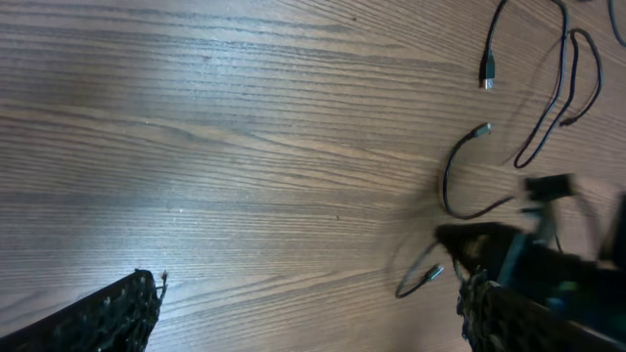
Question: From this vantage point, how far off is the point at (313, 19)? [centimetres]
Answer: 30.5cm.

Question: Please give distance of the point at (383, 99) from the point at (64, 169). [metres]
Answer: Close to 0.315m.

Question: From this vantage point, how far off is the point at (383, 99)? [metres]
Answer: I'd say 0.364m.

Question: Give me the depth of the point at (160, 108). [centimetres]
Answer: Somewhere near 27.4cm.

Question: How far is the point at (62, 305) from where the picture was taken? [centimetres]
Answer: Looks like 28.7cm.

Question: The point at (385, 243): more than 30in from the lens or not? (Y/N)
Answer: N.

